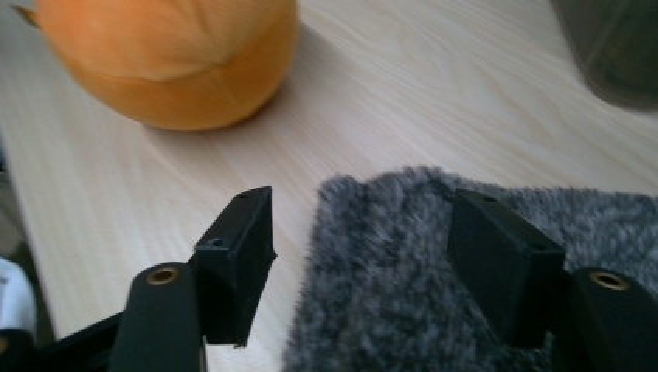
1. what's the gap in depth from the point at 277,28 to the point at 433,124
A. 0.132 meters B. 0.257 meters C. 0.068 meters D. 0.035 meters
D
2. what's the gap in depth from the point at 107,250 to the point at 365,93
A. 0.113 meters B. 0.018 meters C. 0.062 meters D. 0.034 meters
D
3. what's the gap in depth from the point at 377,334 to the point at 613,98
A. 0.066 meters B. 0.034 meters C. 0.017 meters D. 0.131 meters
A
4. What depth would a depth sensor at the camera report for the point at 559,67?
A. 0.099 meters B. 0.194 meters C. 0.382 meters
B
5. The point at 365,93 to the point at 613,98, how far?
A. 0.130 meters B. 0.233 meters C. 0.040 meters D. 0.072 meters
A
